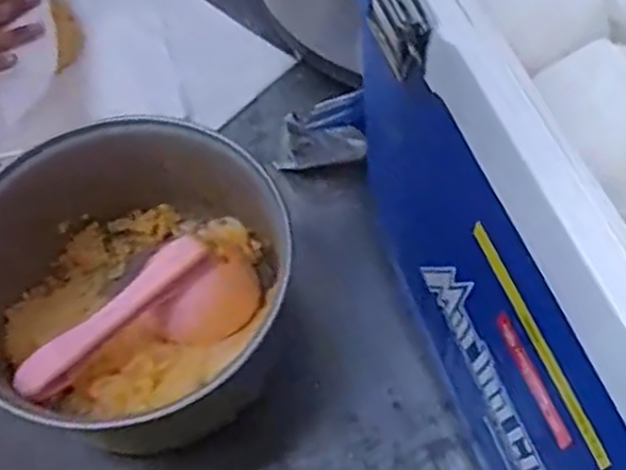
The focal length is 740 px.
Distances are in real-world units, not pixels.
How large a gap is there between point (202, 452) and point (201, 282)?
0.421 feet

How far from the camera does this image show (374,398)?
0.580 m

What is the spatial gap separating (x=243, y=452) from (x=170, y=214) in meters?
0.215

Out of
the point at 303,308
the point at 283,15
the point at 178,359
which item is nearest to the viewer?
the point at 178,359

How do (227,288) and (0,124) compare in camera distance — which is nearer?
(227,288)

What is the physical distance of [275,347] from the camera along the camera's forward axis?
1.987 feet

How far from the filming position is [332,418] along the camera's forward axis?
1.887 feet

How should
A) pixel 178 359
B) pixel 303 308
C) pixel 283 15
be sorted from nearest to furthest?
pixel 178 359 → pixel 303 308 → pixel 283 15

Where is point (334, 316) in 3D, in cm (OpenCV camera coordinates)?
(1.8, 6.8, 61.9)

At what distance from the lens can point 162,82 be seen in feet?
2.577

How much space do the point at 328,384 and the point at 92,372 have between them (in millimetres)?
179

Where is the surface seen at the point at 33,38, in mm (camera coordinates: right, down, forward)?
(-263, -185, 704)

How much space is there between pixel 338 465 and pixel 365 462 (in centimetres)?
2.1

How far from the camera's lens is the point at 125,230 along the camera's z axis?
0.649 m

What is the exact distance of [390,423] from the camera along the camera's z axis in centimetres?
57.1

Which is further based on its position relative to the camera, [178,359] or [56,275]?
[56,275]

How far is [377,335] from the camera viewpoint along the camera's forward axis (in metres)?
0.605

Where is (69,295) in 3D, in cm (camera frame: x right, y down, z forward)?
(-20.6, 5.1, 63.8)

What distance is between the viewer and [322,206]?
666mm

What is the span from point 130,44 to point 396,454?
19.98 inches

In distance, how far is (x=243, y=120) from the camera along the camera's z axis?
2.429ft

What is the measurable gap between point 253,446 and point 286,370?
0.207 feet

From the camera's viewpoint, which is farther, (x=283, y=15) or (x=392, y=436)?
(x=283, y=15)
